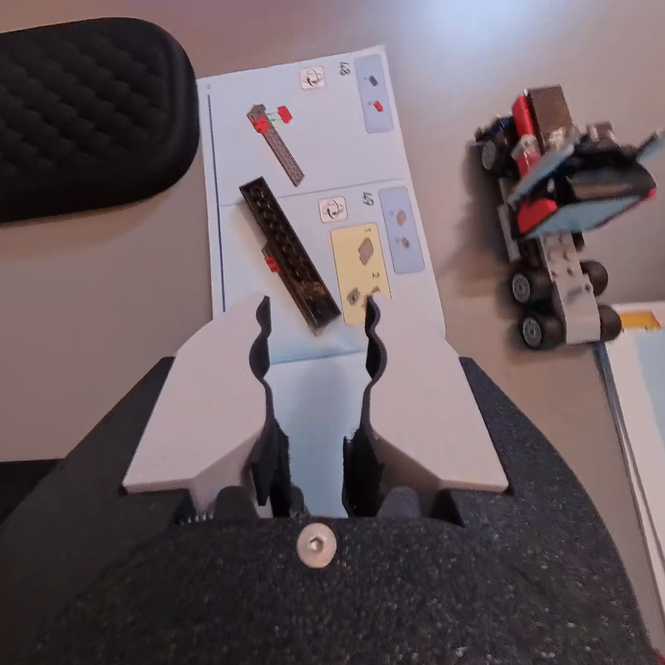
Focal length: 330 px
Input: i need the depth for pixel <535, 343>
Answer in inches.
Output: 6.8 inches
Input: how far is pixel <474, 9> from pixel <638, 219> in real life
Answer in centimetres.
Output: 17.4 centimetres
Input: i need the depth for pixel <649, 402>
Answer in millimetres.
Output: 174 millimetres
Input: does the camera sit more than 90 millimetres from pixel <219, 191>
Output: yes
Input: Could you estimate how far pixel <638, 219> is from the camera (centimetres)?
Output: 19.2 centimetres
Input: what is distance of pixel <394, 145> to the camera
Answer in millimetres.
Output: 201 millimetres
